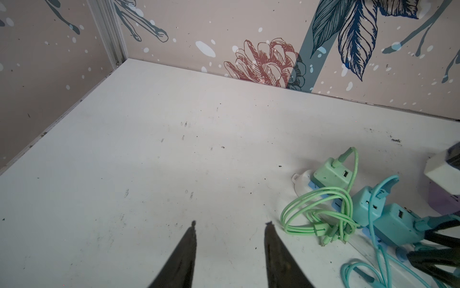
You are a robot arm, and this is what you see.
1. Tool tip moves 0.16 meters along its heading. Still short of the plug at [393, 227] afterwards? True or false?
false
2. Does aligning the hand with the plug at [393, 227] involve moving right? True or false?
true
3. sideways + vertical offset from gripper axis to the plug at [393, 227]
right: 0.215 meters; down: 0.100 meters
